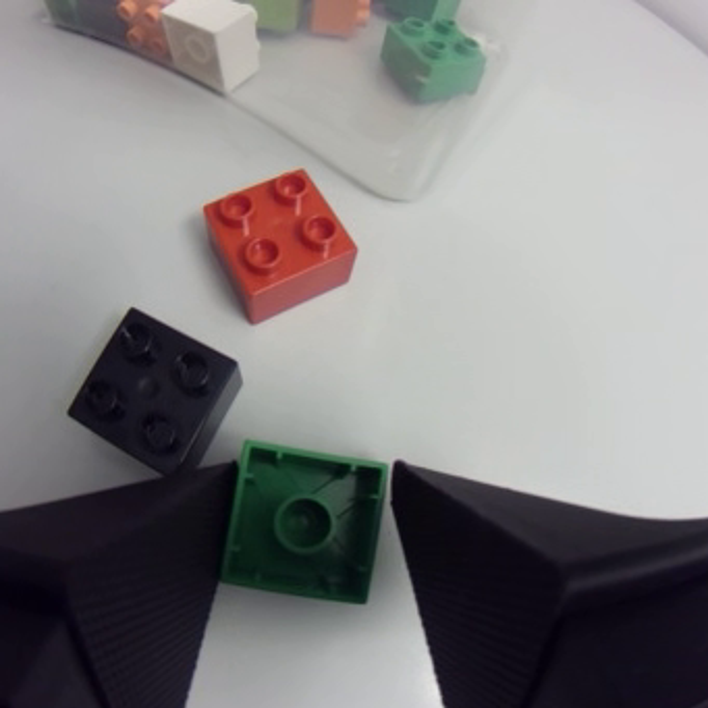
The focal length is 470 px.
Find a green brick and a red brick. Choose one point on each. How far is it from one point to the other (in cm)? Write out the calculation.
Green brick: at (306, 518), depth ≈ 11.3 cm
Red brick: at (281, 246), depth ≈ 11.6 cm
Offset in the image plane ≈ 6.8 cm
Depth offset = 11.6 − 11.3 = 0.3 cm
Straight-line distance = √(offset in the image plane² + depth offset²) = √(6.8² + 0.3²) = 6.8 cm
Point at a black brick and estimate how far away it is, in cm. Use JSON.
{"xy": [154, 389], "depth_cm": 10.5}
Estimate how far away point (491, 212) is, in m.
0.154
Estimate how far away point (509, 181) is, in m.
0.160
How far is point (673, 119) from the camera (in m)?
0.201
